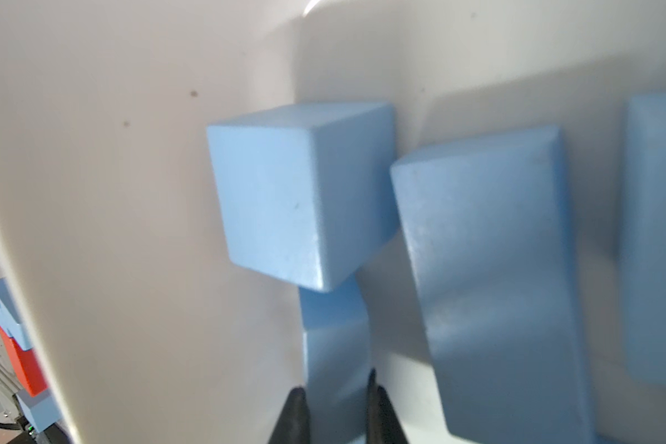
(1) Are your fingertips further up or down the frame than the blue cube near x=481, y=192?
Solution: Down.
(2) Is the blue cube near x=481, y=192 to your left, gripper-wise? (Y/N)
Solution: N.
